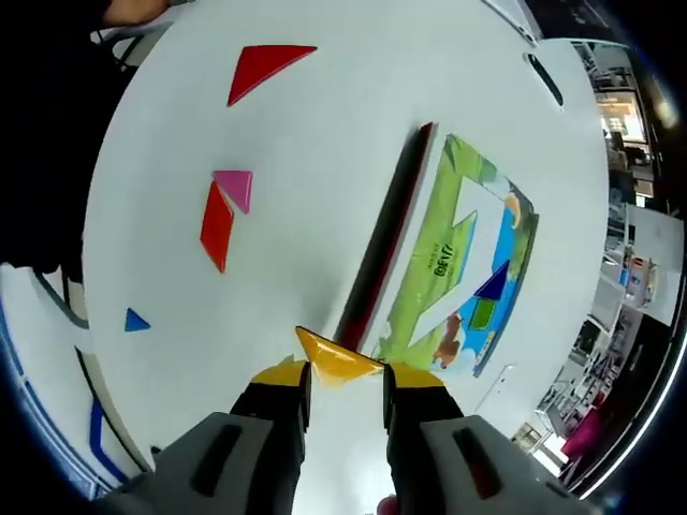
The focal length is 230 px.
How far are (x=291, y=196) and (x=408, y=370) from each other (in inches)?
4.98

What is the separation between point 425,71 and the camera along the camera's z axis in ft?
0.475

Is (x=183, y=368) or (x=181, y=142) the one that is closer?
(x=181, y=142)

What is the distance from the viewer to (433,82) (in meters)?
0.149

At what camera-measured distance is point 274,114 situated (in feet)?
0.425

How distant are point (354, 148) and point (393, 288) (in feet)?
0.337

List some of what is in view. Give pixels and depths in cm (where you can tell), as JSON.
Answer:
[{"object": "pattern sheet", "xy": [457, 263], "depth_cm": 16.6}, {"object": "white table", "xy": [322, 138], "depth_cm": 14.2}, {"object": "small blue triangle", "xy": [135, 320]}, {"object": "yellow triangle", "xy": [333, 357], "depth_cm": 12.1}, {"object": "dark blue triangle", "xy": [493, 283], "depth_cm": 18.4}, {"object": "dark red strip", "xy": [386, 231], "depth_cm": 16.9}]

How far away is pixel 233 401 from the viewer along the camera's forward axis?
0.554ft

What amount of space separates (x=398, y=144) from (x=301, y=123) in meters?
0.075

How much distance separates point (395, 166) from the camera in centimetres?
16.0

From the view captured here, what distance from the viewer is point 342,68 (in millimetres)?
131

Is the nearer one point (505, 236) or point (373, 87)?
point (373, 87)

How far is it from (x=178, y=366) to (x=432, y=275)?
23.4cm

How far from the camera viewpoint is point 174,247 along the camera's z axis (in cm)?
13.1

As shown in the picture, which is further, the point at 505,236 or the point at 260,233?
the point at 505,236

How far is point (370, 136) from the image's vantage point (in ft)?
0.492

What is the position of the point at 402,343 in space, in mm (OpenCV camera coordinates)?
(44, 67, 166)

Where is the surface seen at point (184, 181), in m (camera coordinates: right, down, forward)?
(-0.115, -0.055, 0.124)
